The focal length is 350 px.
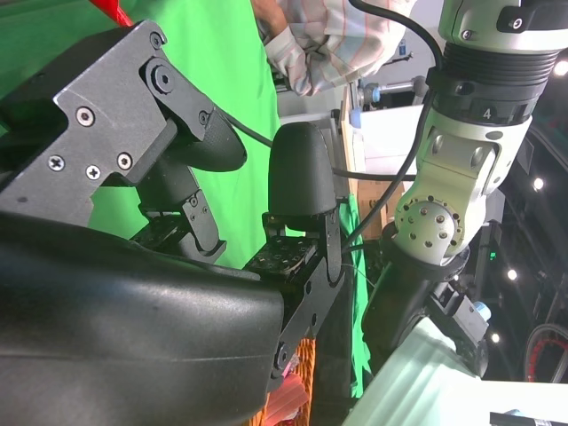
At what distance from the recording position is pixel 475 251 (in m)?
4.486

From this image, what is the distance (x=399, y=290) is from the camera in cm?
29.9

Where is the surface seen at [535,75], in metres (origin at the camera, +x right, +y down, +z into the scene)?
(0.156, -0.086, 0.215)

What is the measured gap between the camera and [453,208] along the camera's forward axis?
0.264 meters

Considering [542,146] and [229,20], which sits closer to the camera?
[229,20]

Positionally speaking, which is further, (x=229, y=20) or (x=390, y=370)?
(x=229, y=20)

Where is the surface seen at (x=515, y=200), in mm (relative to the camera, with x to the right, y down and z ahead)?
(2641, -138, 3970)

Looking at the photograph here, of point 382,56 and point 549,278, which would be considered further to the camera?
point 549,278

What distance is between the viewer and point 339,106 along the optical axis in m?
1.966

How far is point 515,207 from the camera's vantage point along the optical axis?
13.069ft

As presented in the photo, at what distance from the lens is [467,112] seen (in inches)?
9.43

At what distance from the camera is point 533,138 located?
3567 millimetres

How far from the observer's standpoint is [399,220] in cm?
29.3

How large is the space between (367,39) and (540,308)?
13.773ft

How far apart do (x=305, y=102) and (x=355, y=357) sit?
4.761 ft

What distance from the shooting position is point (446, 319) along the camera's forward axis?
29.5 cm

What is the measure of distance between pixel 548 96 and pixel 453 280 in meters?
3.990

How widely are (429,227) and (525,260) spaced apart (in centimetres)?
449.0

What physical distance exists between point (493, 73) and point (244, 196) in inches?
13.87

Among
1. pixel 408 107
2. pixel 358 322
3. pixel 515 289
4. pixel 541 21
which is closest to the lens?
pixel 541 21

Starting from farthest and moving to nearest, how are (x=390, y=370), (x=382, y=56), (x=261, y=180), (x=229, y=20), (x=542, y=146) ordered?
(x=542, y=146) > (x=382, y=56) > (x=261, y=180) > (x=229, y=20) > (x=390, y=370)

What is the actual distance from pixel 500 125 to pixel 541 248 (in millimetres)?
4196

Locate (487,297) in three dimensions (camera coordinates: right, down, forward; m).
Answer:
(2.637, 1.131, 4.512)
